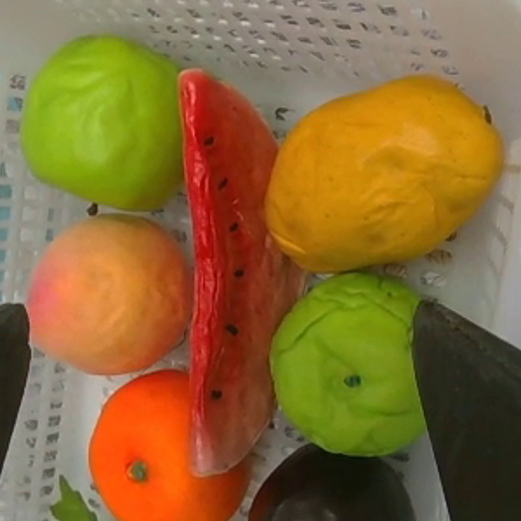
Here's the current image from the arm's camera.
### To carry the green apple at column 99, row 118 over to the yellow mango, should the arm head toward the right side of the frame?
yes

### After a horizontal mirror of the image, is the yellow mango found to the left or right of the green apple?
left

